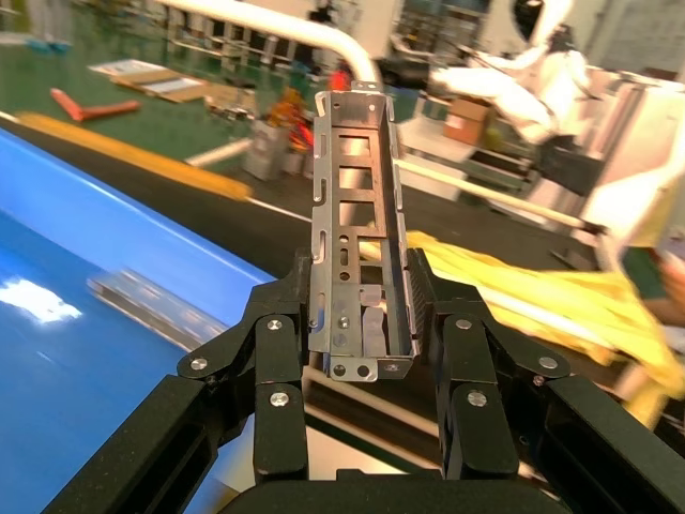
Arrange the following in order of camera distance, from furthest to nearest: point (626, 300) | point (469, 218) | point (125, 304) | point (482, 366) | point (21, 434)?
point (469, 218) → point (626, 300) → point (125, 304) → point (21, 434) → point (482, 366)

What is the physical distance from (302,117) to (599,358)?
0.941 meters

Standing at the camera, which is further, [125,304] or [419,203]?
[419,203]

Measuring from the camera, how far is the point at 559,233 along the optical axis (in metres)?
1.418

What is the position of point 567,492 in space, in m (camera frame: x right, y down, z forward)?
(0.048, 0.050, 0.099)

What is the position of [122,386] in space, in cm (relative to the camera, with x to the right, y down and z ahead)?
(-14.8, 8.7, 30.8)

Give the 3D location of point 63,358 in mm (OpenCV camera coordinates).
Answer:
(-189, 68, 308)

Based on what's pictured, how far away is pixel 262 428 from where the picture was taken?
89 mm

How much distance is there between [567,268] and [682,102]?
0.800m

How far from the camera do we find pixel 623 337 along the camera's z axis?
87.1 centimetres

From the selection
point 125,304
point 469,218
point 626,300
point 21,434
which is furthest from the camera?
point 469,218

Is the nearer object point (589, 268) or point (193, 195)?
point (193, 195)

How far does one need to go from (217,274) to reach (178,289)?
0.137 ft

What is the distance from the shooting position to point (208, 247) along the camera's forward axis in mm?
360

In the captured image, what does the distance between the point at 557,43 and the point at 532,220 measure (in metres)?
0.552

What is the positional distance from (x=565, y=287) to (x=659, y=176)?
36.20 inches

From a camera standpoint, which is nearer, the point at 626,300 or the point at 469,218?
the point at 626,300

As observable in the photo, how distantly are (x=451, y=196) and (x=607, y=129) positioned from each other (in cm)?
54.8

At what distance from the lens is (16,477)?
242 millimetres

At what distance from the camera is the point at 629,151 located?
1582 mm

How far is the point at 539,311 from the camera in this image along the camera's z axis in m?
0.919

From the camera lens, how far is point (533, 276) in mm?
1015

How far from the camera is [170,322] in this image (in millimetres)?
350
